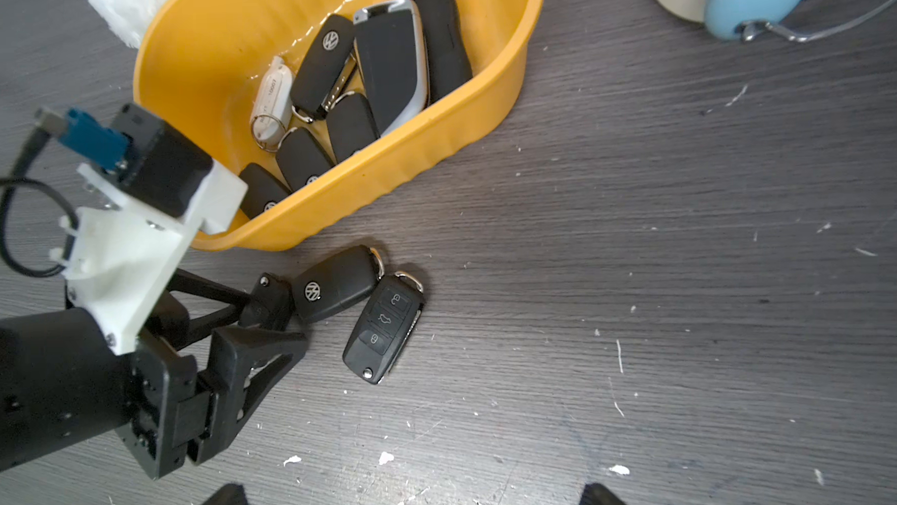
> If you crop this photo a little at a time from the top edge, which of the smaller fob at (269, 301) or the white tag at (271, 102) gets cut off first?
The white tag
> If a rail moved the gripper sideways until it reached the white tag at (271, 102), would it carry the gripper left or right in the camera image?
Left
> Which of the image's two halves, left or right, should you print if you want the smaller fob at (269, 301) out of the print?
Right
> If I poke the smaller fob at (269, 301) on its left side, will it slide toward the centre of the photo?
Yes
